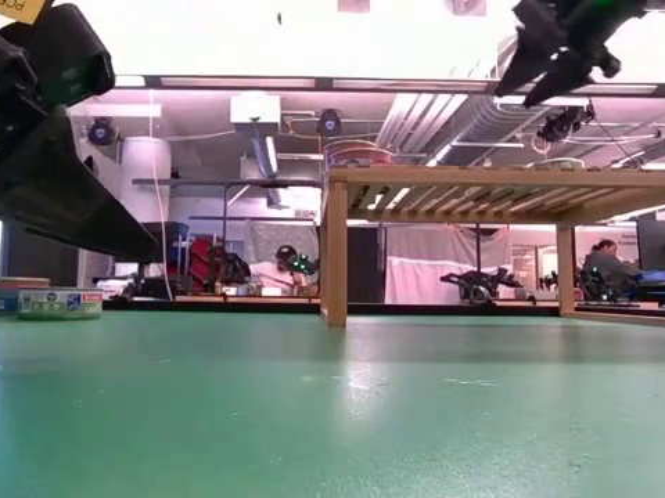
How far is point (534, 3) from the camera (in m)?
0.45
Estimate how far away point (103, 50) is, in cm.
24.0
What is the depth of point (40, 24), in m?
0.23
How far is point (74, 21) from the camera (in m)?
0.23
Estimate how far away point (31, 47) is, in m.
0.23
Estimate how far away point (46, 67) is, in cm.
22.9
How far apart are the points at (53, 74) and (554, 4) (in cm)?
50.6
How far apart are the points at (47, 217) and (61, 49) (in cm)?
9.0
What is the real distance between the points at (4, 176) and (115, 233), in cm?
5.3
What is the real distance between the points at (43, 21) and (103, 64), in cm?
3.4
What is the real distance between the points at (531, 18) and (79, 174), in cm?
44.7
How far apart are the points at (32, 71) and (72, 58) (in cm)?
6.4
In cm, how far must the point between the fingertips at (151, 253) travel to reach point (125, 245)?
2.7
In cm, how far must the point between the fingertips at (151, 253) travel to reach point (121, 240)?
2.9
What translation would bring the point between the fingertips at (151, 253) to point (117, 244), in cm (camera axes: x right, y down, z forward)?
-0.8, -0.5, -2.8
